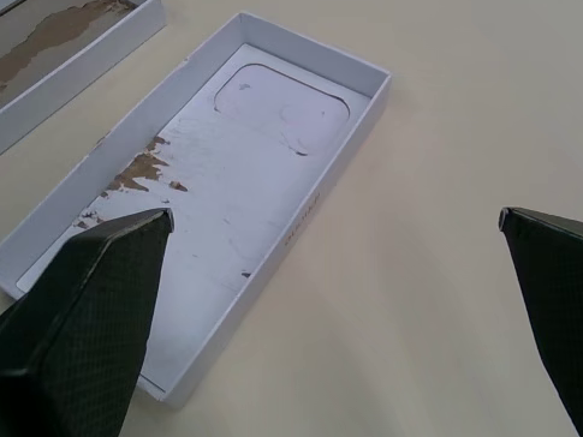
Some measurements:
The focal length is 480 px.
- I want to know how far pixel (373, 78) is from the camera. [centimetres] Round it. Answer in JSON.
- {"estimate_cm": 24}
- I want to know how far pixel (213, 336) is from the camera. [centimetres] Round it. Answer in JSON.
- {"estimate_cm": 18}
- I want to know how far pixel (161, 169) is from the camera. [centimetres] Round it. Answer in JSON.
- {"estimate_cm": 23}
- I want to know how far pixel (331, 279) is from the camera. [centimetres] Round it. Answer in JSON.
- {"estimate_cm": 20}
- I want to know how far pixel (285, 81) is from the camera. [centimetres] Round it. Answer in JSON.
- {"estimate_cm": 26}
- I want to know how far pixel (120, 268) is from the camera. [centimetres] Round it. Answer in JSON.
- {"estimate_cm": 8}
